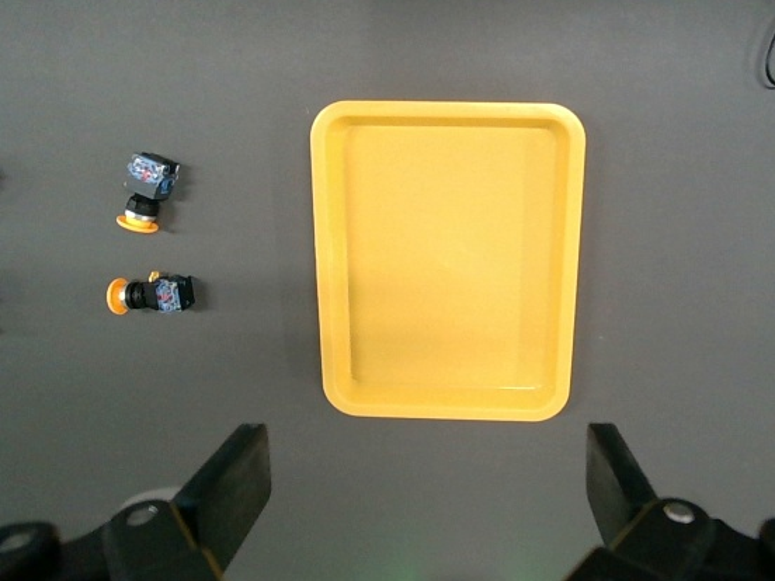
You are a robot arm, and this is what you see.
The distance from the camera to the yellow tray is 22 inches.
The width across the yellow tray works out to 10 inches.
